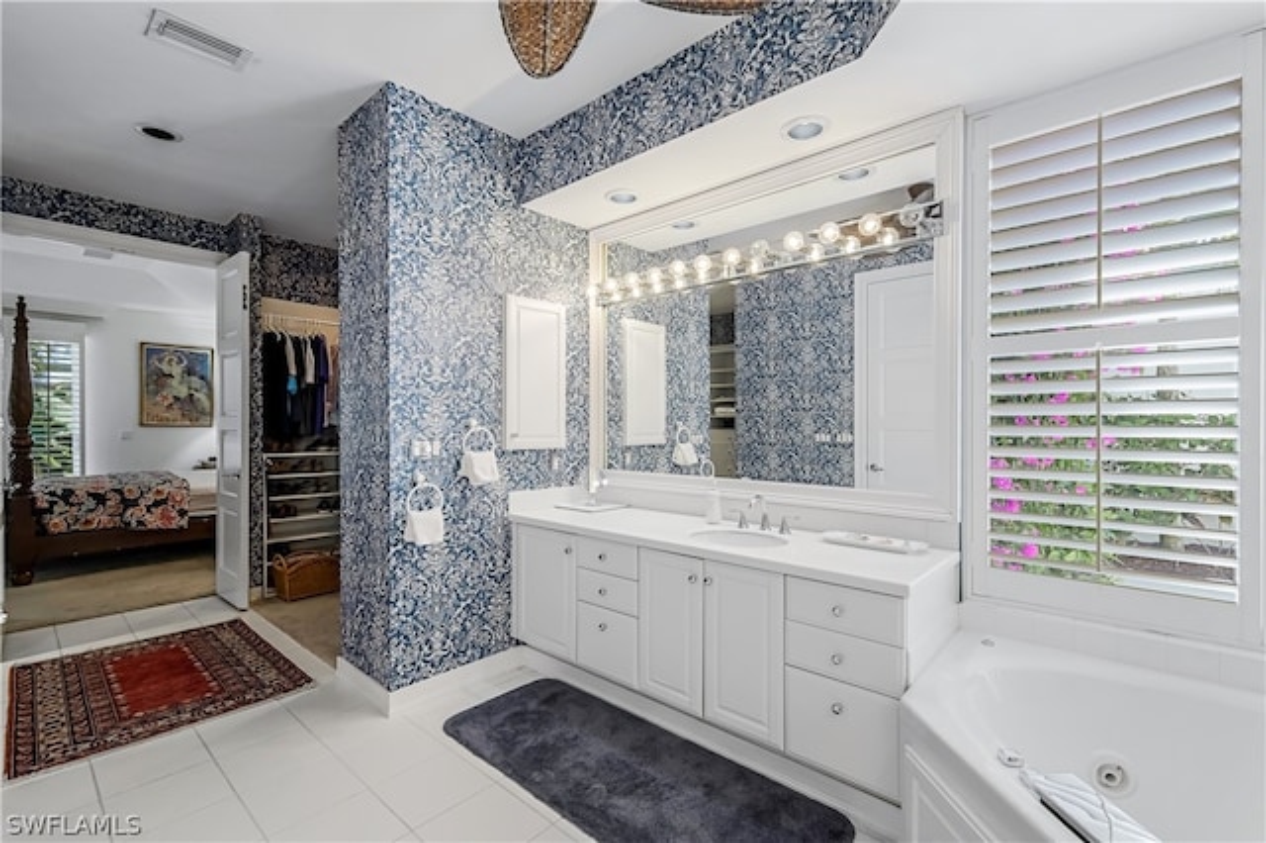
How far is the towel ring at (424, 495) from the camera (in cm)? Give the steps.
Opposite edges: (404, 500), (444, 500)
Actual size ~ 17.9 cm
Apparent size = 444 - 404 = 40 px
Focal length ~ 610 px
Distance from the camera = focal length * actual size / apparent size = 610 * 17.9 / 40 = 273.0 cm
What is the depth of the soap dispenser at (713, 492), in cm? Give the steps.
Opposite edges: (706, 457), (715, 524)
Actual size ~ 32.4 cm
Apparent size = sqrt((715 - 706)**2 + (524 - 457)**2) = 68 px
Distance from the camera = focal length * actual size / apparent size = 610 * 32.4 / 68 = 290.6 cm
